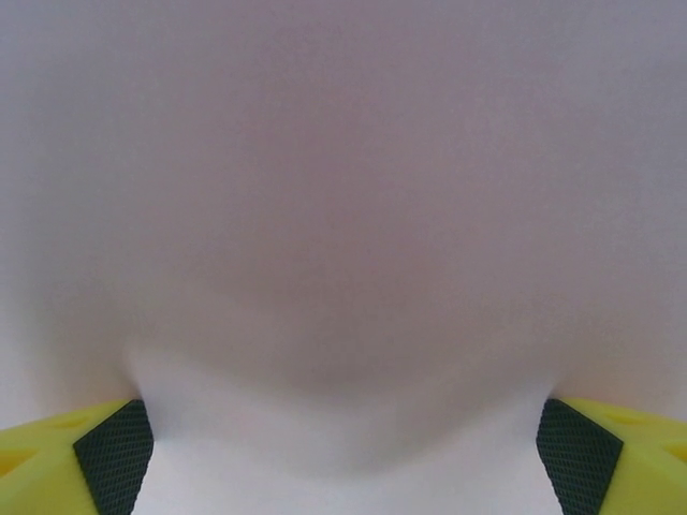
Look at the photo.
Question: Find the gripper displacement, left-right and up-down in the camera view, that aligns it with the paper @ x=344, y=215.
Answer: Left 1 mm, up 49 mm

